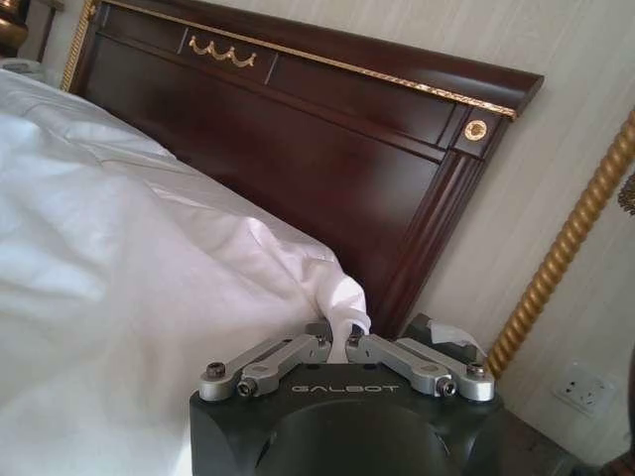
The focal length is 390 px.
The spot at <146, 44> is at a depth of 155.0 cm.
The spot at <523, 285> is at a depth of 81.9 cm.
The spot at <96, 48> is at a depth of 177.1 cm.
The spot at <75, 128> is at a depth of 114.5 cm.
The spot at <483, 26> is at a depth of 88.6 cm.
